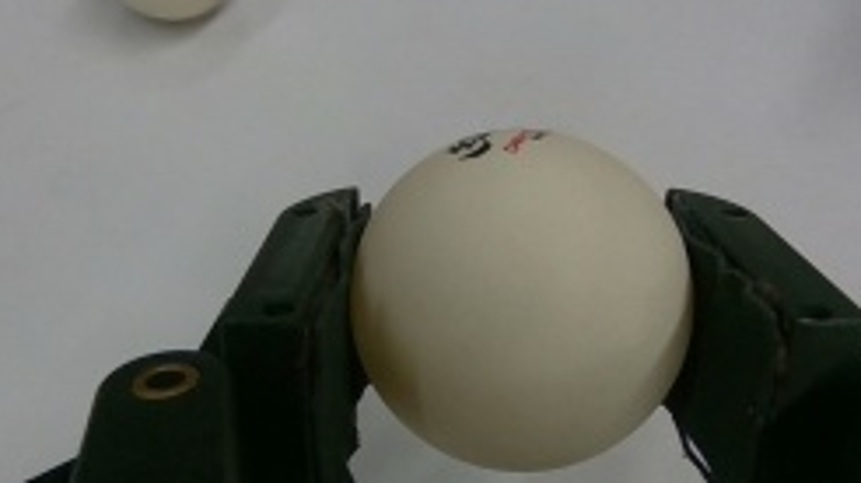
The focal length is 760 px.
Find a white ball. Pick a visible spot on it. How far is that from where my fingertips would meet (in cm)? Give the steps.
Where the fingertips would meet: pixel (505, 278), depth ≈ 11.4 cm
White ball: pixel (519, 299), depth ≈ 6.7 cm
Ahead = object depth − fingertip depth = 6.7 − 11.4 = -4.7 cm
Right of the fingertips ≈ -0.3 cm
Down from the fingertips ≈ -0.1 cm
Distance = √(ahead² + right² + down²) = √((-4.7)² + (-0.3)² + (-0.1)²) = 4.7 cm
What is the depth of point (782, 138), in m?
0.214
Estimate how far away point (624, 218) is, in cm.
7.2
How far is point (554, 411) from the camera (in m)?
0.068
